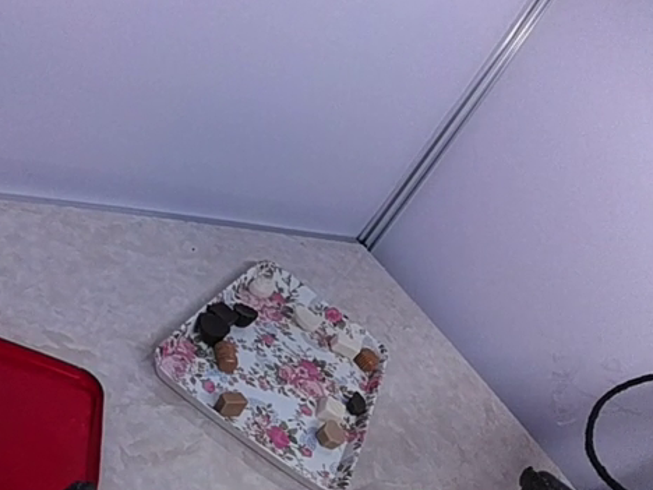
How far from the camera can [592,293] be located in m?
0.759

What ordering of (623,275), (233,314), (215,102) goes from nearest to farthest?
(233,314), (215,102), (623,275)

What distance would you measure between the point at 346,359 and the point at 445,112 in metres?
0.556

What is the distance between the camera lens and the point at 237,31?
0.558 m

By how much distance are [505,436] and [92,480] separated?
0.606 metres

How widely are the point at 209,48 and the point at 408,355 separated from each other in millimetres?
504

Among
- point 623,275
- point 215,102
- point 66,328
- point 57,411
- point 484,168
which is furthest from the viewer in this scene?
point 484,168

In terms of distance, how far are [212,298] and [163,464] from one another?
240 millimetres

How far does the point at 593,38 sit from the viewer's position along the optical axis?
776mm

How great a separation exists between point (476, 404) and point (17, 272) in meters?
0.646

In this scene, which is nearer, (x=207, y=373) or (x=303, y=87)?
(x=207, y=373)

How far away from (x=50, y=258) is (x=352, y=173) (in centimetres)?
56.6

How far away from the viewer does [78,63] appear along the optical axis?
459mm

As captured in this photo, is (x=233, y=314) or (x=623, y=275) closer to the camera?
(x=233, y=314)

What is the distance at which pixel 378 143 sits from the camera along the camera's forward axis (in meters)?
0.867

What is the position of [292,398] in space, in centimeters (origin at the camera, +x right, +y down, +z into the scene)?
(-3.4, 15.6, 48.4)

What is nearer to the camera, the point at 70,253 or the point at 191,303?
the point at 70,253

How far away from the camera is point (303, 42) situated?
0.626 m

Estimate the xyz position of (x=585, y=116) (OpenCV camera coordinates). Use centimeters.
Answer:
(46.6, -23.3, 78.6)

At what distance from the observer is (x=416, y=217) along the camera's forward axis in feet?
3.305

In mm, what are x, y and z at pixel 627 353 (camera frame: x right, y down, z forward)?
(505, 176, 707)

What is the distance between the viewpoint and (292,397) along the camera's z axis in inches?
19.16

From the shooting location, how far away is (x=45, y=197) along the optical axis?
1.746 feet
